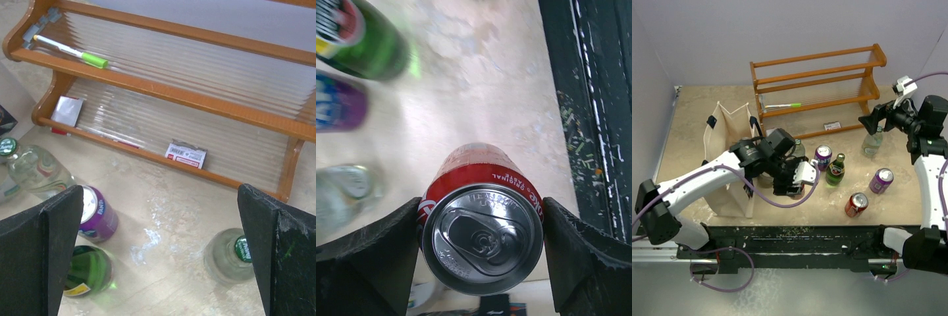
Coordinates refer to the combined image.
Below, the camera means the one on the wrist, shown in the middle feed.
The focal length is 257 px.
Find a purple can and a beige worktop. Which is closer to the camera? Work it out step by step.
Purple can: pixel (317, 105), depth ≈ 22.7 cm
Beige worktop: pixel (488, 79), depth ≈ 30.1 cm
Comparison: 22.7 < 30.1
Answer: purple can
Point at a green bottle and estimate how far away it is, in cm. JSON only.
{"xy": [350, 33], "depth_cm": 19.8}
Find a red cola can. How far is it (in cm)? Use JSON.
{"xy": [482, 240], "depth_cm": 11.5}
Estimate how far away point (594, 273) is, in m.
0.07
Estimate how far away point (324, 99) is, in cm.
23.3
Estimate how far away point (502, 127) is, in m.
0.31
